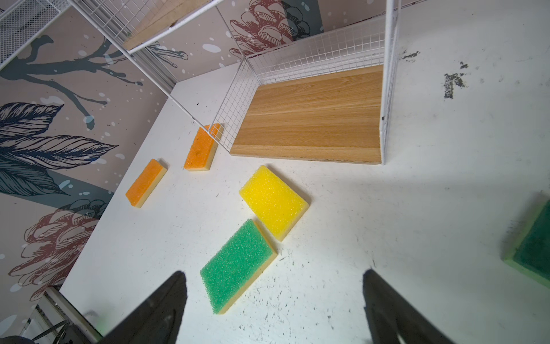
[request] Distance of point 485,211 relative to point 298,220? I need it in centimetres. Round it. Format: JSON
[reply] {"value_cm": 22}
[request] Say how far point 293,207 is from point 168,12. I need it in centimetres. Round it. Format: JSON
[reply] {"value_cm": 26}
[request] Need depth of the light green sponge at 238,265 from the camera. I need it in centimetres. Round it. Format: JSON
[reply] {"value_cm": 29}
